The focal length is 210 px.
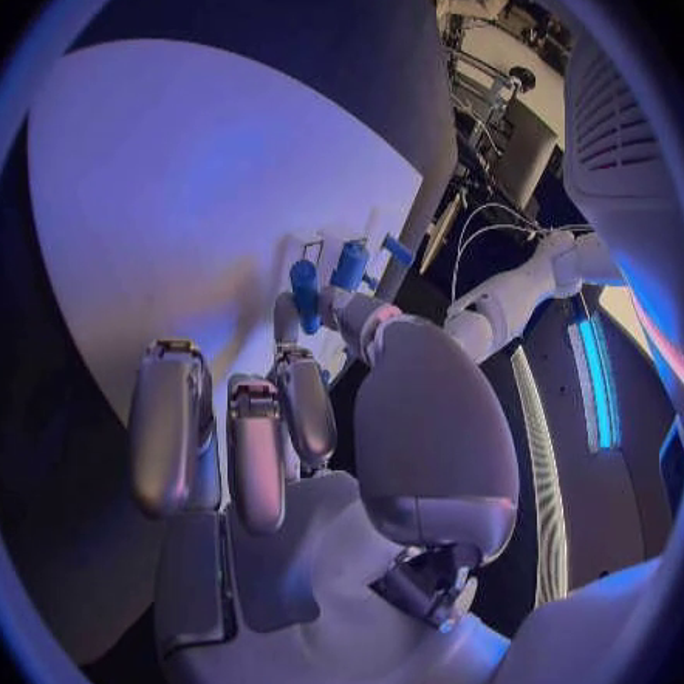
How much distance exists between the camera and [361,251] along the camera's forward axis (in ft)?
0.50

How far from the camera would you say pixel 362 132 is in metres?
0.12

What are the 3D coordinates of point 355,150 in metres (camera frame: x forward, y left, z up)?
(0.124, -0.010, 0.108)

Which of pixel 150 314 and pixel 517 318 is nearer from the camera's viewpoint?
pixel 150 314

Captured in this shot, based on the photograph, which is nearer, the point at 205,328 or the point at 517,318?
the point at 205,328

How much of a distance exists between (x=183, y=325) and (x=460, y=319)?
0.42 m

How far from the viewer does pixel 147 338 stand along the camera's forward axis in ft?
0.21

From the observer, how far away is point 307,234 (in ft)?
0.43

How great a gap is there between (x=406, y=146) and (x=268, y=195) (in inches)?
7.08

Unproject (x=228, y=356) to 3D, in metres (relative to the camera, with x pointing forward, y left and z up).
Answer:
(0.122, 0.073, -0.007)

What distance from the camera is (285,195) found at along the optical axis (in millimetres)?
99

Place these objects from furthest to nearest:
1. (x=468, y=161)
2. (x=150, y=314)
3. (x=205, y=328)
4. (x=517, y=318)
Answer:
(x=468, y=161)
(x=517, y=318)
(x=205, y=328)
(x=150, y=314)

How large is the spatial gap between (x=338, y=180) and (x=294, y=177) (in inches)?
1.66

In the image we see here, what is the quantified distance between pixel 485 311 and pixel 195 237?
43.5 cm

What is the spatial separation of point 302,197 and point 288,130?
35 millimetres

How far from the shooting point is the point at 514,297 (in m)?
0.32

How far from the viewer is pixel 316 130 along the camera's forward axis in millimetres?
90

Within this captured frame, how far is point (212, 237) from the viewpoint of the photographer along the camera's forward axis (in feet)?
0.25

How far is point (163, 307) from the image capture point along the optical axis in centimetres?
6.7

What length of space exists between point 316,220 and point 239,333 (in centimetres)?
7.8

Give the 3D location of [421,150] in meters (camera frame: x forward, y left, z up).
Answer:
(0.225, -0.108, 0.205)

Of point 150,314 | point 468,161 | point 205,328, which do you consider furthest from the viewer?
point 468,161

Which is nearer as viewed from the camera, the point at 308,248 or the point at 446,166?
the point at 308,248
